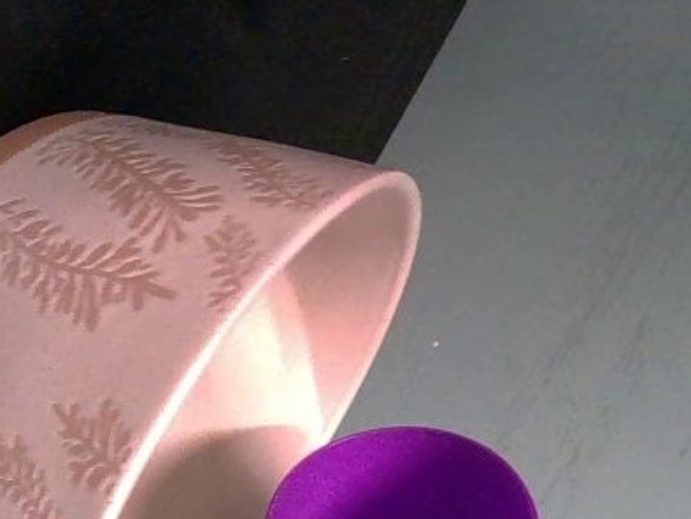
> From where the camera sits, does the point at (334, 447) lie nearer than the point at (383, 141)? Format: JSON
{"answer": true}
> Compute the norm of the vector from the point at (160, 334) to the point at (44, 383). Report lengths in centimeters. Format: JSON
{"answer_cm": 2}
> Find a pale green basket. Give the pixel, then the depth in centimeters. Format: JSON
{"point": null, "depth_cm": null}
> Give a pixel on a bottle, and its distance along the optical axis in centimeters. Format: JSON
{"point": null, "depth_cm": null}
